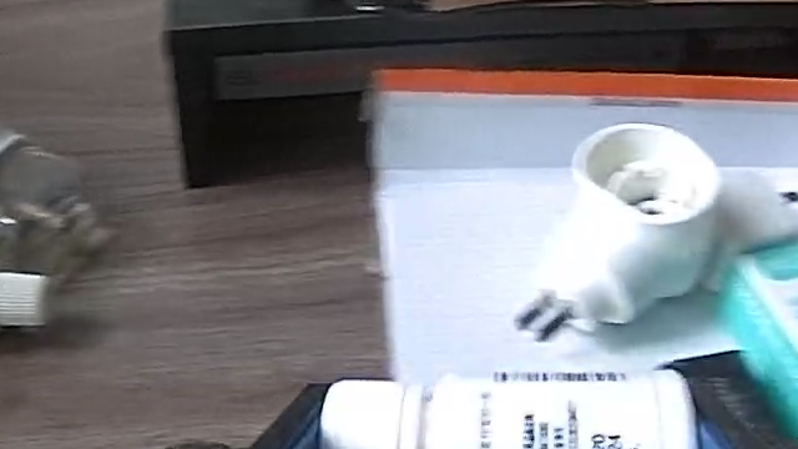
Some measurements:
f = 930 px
Q: Suppose the photo fades out column by column, beginning on the left. Is the white plug adapter gone before the middle of the picture?
A: no
Q: If the image were rotated a full 360 degrees, which side would the white plug adapter be on, left or right?
A: right
